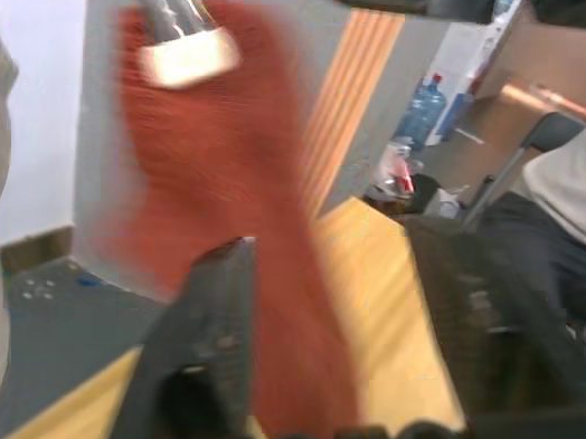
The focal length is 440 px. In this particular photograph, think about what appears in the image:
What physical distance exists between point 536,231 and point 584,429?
3.489 feet

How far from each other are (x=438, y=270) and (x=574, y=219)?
1030 millimetres

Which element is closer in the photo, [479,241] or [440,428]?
[440,428]

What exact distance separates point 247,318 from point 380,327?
357 mm

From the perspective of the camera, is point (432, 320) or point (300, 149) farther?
point (300, 149)

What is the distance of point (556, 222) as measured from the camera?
97.9 centimetres

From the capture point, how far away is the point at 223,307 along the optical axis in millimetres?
80

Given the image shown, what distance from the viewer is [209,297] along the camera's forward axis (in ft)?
0.269

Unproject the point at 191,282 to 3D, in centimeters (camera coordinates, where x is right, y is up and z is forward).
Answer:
(-2.0, -1.2, 8.7)

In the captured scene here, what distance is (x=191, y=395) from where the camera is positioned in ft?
0.237

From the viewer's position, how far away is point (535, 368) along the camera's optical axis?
0.068m

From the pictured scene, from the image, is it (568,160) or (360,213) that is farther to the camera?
(568,160)

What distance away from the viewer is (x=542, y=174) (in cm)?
100.4

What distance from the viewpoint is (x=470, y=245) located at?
88 millimetres

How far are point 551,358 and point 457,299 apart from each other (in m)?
0.016

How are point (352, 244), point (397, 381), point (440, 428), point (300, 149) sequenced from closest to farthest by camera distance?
point (440, 428)
point (300, 149)
point (397, 381)
point (352, 244)

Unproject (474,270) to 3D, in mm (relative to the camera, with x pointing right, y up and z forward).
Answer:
(33, -9, 81)

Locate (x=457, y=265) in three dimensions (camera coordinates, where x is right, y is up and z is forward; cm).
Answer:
(3.1, -0.9, 8.3)

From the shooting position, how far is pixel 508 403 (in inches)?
2.80

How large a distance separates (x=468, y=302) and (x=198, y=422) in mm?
49

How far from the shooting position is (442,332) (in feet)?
0.275

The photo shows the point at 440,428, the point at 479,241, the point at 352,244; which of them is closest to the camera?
the point at 440,428

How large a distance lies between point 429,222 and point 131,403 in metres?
0.072
